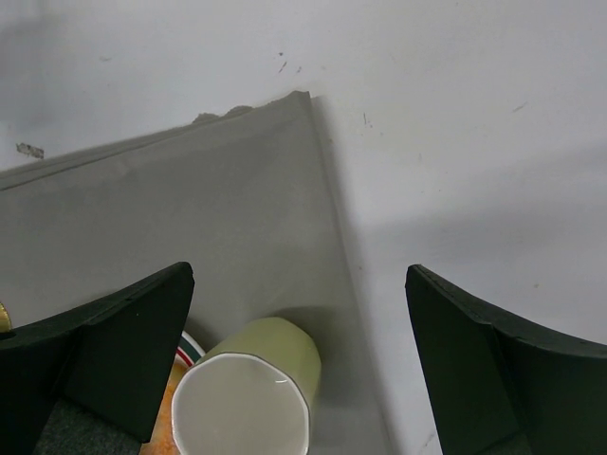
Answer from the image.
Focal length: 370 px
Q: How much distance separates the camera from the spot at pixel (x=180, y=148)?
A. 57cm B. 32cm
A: B
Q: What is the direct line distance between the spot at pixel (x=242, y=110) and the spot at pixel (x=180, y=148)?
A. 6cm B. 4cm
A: A
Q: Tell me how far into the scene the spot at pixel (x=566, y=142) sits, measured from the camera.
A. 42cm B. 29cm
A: B
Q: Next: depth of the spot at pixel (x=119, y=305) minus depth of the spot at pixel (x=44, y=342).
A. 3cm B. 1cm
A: A
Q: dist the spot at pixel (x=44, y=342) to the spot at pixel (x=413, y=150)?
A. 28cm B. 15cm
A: A
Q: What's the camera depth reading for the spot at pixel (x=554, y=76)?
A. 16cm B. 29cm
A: B
